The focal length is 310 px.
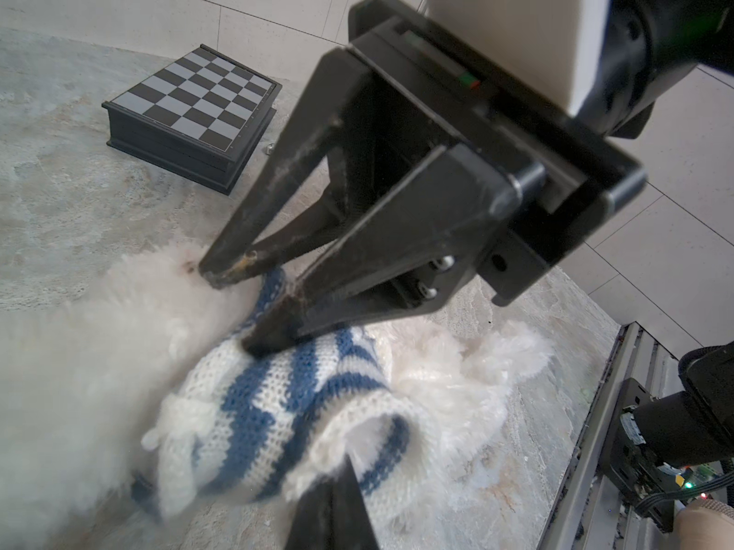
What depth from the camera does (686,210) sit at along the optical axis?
1.931ft

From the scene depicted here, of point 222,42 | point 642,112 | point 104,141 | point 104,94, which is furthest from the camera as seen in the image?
point 222,42

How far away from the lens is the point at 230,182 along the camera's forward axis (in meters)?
0.332

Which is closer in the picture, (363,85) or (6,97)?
(363,85)

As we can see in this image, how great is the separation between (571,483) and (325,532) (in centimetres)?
35.4

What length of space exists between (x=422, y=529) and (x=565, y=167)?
0.234 meters

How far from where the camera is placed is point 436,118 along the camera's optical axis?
0.082 m

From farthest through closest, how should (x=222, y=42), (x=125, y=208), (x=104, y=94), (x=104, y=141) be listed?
(x=222, y=42)
(x=104, y=94)
(x=104, y=141)
(x=125, y=208)

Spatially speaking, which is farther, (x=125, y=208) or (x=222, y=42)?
(x=222, y=42)

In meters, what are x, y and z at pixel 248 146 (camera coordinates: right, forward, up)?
(-0.145, 0.362, 0.143)

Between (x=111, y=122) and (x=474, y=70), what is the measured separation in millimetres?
351

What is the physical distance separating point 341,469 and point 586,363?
1.690 feet

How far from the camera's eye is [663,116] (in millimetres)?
583

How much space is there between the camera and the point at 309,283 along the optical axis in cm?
8.5

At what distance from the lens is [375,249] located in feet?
0.266

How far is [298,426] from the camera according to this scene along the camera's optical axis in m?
0.081

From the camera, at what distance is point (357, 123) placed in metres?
0.094

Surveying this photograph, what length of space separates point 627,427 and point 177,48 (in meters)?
0.802

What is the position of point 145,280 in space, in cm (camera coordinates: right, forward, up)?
(-7.3, 9.3, -0.2)

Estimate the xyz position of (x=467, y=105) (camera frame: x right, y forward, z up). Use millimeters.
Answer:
(25, 85, 40)

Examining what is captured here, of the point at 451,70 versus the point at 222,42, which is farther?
the point at 222,42

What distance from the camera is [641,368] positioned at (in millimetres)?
537

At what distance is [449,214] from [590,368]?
510 mm
